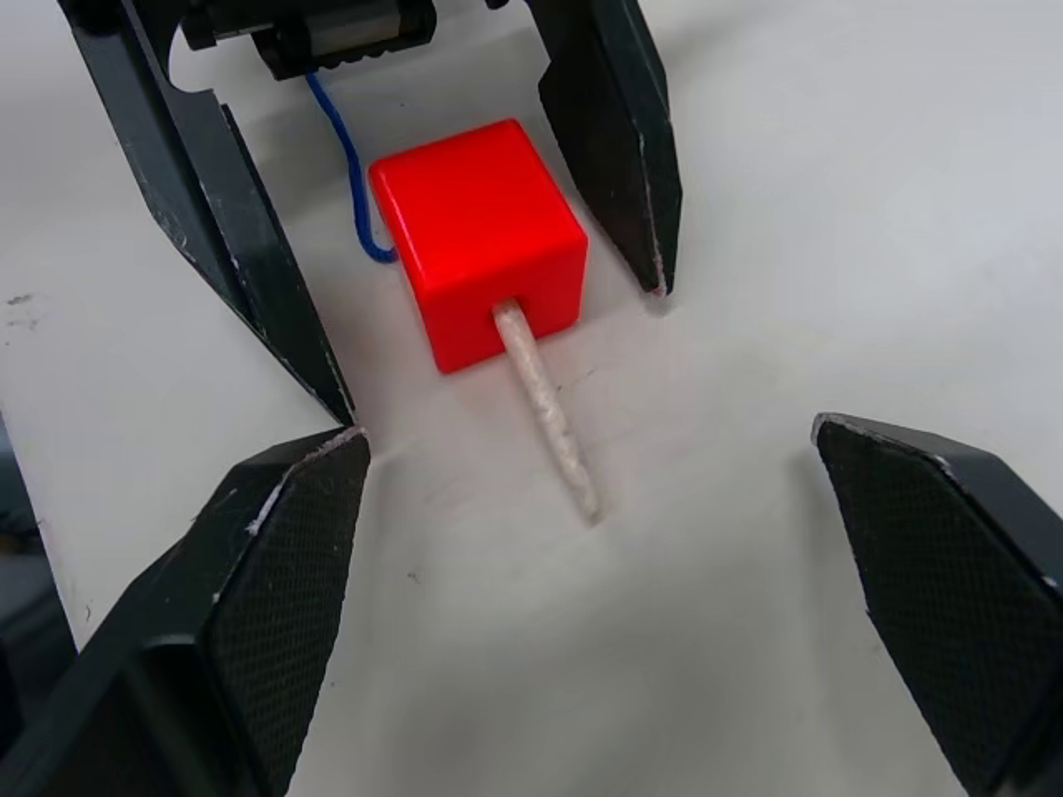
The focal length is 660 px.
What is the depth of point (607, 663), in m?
0.10
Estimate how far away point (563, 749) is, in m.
0.09
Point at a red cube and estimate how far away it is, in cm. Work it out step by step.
Location: (485, 228)
Edge pixels: (407, 269), (570, 210)
Size in the image = √((570 − 407)² + (269 − 210)²) = 173 px
Actual size ≈ 2.8 cm
Distance from the camera = focal length × actual size ÷ size in the image = 660 × 2.8 ÷ 173 = 10.7 cm
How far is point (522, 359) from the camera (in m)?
0.11
